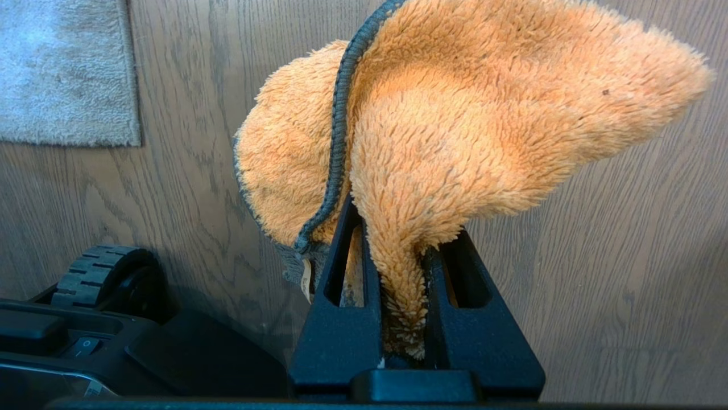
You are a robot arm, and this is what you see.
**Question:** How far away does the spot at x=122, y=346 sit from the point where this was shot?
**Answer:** 320 millimeters

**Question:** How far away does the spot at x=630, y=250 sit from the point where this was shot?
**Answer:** 497 millimeters

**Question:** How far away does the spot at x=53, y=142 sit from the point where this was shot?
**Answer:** 455 millimeters

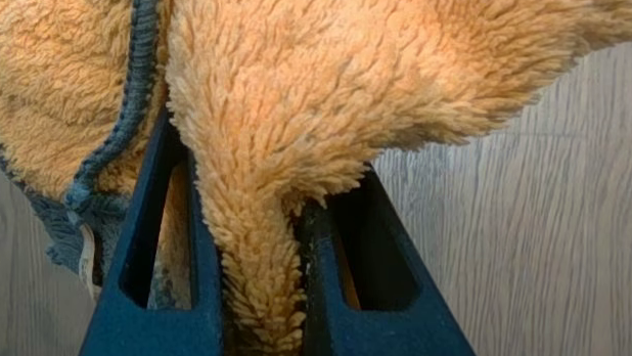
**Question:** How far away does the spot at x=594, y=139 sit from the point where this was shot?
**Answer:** 633 millimeters

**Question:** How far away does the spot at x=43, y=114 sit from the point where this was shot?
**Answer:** 121 millimeters

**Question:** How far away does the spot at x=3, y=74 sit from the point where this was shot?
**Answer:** 120 millimeters

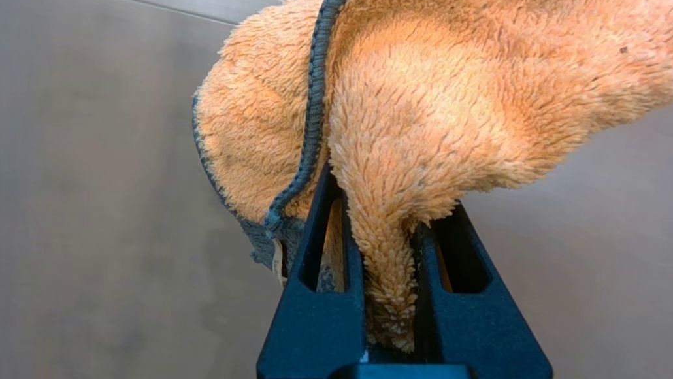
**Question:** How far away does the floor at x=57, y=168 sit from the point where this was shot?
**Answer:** 271 millimeters

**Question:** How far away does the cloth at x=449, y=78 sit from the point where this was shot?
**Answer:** 92 millimeters

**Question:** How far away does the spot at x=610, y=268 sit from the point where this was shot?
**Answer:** 261 millimeters

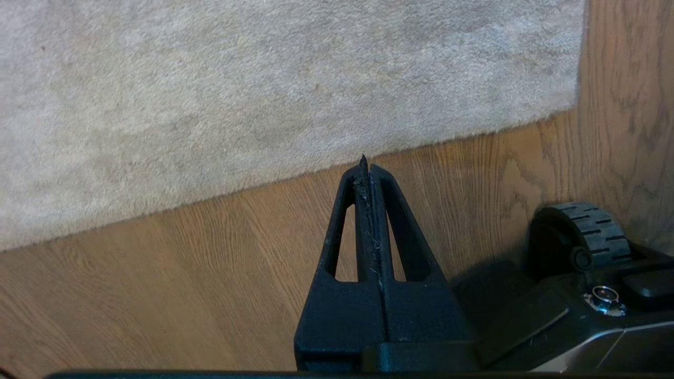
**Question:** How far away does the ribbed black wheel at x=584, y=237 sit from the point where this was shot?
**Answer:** 429 millimeters

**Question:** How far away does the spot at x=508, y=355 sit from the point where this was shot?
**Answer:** 358 millimeters

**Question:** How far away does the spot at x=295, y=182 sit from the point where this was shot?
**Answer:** 484 millimeters

